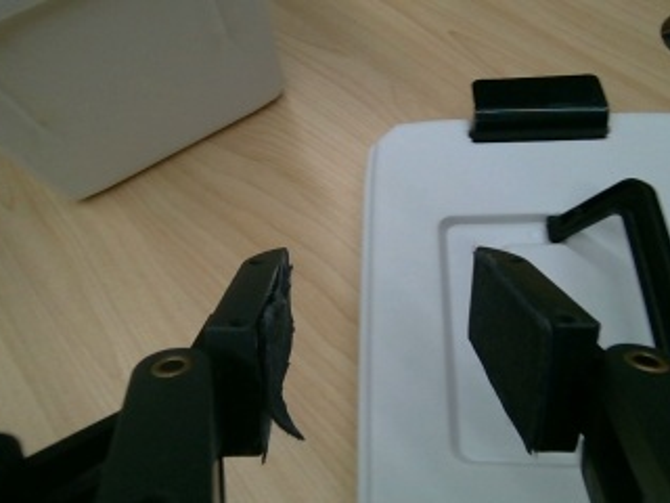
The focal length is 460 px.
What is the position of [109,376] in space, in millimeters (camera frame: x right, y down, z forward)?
(-116, 65, 237)

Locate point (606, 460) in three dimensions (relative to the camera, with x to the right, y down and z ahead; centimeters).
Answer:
(3.9, 3.0, 6.5)

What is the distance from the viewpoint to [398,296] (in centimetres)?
21.0

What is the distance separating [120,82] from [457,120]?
0.176 m

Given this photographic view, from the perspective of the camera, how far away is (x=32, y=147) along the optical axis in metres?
0.233

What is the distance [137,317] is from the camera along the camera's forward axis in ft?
0.817

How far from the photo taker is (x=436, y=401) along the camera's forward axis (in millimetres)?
191

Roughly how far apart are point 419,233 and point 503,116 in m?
0.076

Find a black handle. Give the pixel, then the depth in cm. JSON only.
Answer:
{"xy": [635, 225], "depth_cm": 14.9}

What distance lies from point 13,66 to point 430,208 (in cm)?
19.6

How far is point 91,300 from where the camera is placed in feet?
0.843

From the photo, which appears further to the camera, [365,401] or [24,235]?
[24,235]

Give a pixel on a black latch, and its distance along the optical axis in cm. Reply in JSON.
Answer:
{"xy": [537, 103], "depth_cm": 22.9}

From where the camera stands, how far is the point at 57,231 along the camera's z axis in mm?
280

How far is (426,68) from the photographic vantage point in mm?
298

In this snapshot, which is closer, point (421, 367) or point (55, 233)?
point (421, 367)

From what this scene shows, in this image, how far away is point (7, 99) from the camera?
8.10 inches

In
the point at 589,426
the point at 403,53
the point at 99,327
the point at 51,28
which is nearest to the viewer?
the point at 589,426

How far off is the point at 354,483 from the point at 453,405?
0.185 ft
